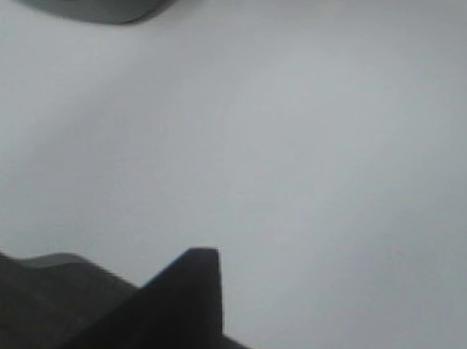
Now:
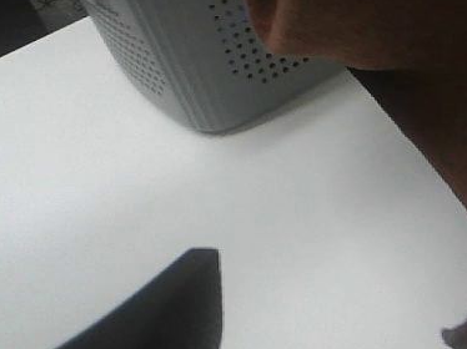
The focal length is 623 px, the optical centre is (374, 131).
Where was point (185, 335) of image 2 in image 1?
on the gripper
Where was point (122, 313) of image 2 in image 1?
on the gripper
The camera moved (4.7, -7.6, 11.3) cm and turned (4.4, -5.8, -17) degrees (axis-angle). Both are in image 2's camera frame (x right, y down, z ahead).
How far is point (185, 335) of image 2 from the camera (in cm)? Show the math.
Same point in image 1: it moves with the camera, so can't triangulate
Depth: about 9.9 cm
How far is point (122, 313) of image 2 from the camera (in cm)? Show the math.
Same point in image 1: it moves with the camera, so can't triangulate
Depth: about 9.1 cm
